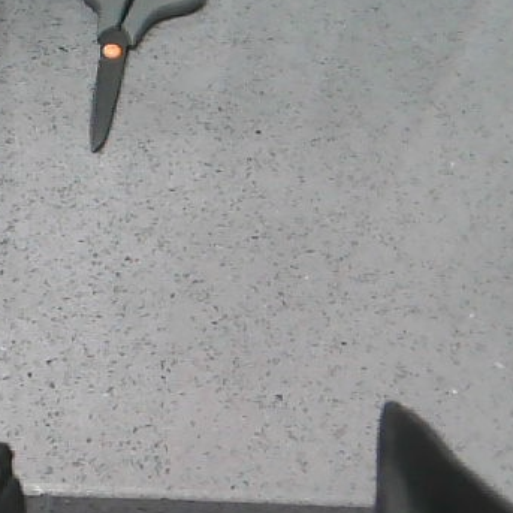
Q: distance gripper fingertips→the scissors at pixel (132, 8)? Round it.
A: 40 cm
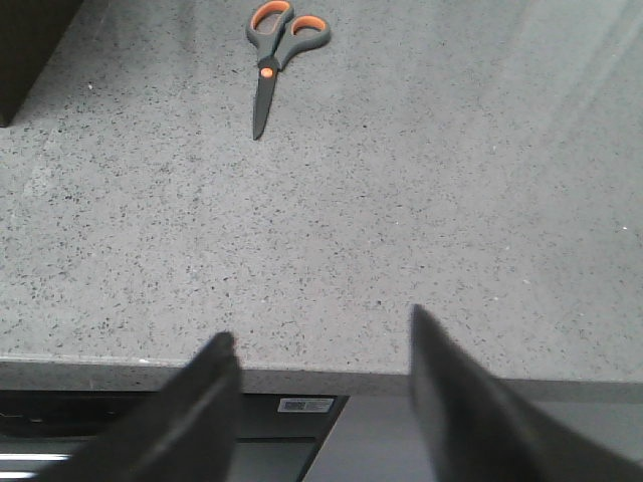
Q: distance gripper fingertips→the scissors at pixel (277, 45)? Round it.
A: 41 cm
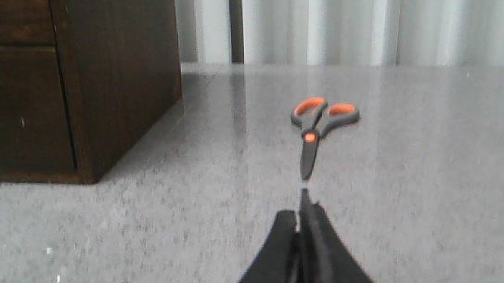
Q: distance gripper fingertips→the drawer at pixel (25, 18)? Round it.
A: 31 cm
